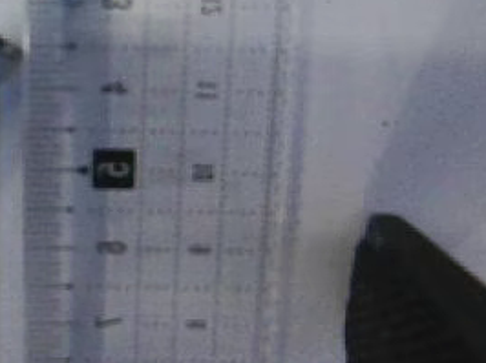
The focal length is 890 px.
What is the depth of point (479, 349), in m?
0.085
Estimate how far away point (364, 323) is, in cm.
11.3
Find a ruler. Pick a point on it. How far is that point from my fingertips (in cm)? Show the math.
Where the fingertips would meet: at (123, 244), depth: about 12.1 cm
Ruler: at (158, 217), depth: about 11.0 cm
Forward = object depth - fingertip depth = 11.0 - 12.1 = -1.1 cm
Right of the fingertips: about 0.4 cm
Down from the fingertips: about -0.6 cm
Total distance = sqrt(forward^2 + right^2 + down^2) = sqrt((-1.1)^2 + 0.4^2 + (-0.6)^2) = 1.3 cm
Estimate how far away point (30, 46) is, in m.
0.104
